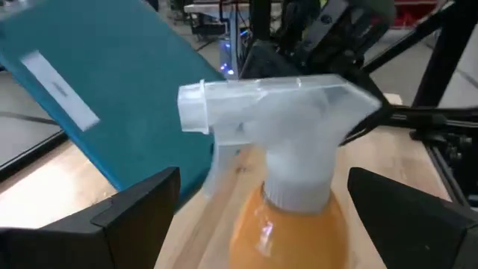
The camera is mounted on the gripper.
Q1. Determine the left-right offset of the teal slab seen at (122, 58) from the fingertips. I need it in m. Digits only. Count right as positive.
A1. -0.093

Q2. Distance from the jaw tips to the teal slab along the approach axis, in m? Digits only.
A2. 0.079

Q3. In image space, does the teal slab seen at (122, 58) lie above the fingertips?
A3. yes

